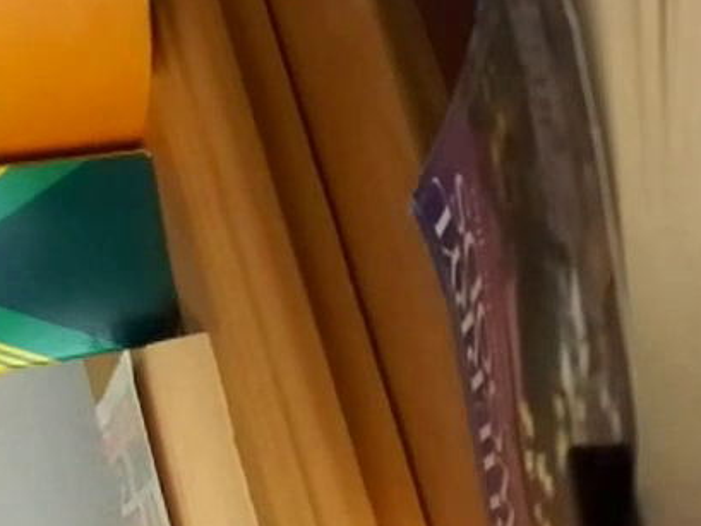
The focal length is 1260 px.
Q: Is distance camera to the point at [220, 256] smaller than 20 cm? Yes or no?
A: No
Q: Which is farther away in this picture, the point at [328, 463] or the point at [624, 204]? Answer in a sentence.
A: It's the point at [328, 463].
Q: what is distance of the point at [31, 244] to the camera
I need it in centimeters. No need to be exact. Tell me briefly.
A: Close to 36 cm.
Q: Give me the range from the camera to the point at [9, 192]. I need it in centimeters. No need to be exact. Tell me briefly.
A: Depth: 36 cm.
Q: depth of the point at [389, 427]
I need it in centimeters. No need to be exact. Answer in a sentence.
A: I'd estimate 34 cm.
